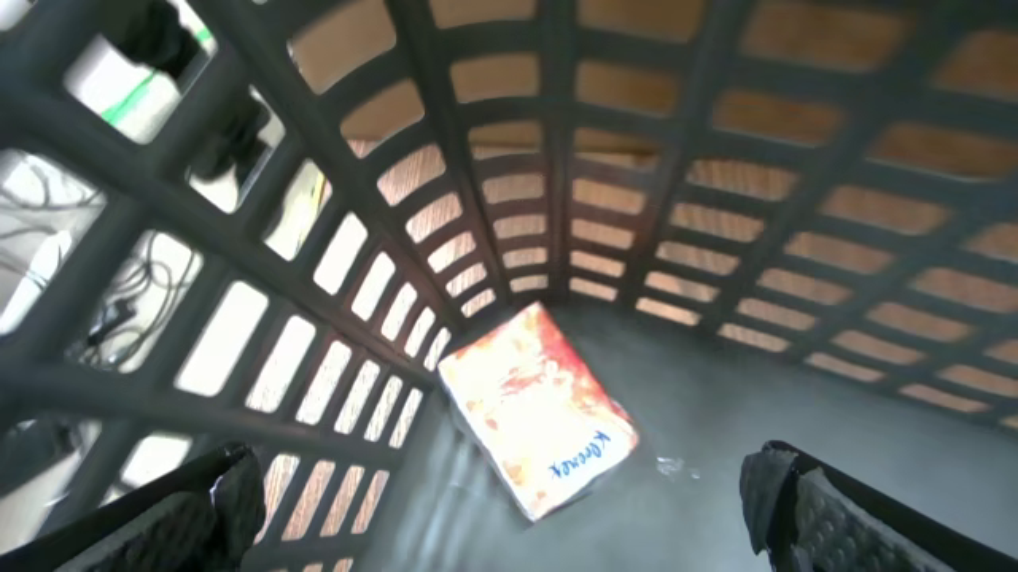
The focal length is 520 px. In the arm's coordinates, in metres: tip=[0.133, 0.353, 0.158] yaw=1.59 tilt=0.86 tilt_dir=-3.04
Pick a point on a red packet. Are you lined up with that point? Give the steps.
Red packet: at (552, 429)
Where the gripper would land, going straight down: (534, 488)
Error right in the picture ~ 0.007 m
Error up in the picture ~ 0.022 m
Picture right, in the arm's axes = (cos(yaw), sin(yaw)) = (cos(1.59), sin(1.59)) = (-0.019, 1.000)
Picture up, in the arm's axes = (-sin(yaw), cos(yaw)) = (-1.000, -0.019)
Move = error right * picture right + error up * picture up = 0.007 * (-0.019, 1.000) + 0.022 * (-1.000, -0.019) = (-0.022, 0.007) m
New position = tip + move = (0.133, 0.353) + (-0.022, 0.007) = (0.111, 0.360) m
Distance to move = sqrt((-0.022)**2 + 0.007**2) = 0.023 m
Lined up (within 0.02 m)? 0.023 >= 0.02, so no
